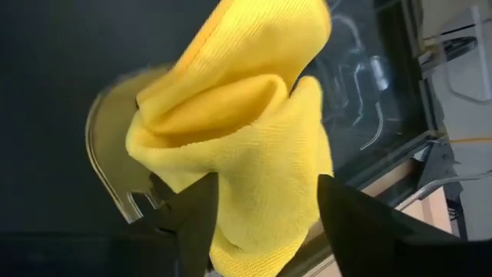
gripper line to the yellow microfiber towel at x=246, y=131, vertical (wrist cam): Up: 1.0 inches
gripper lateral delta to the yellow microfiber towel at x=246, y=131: Left: 0.4 inches
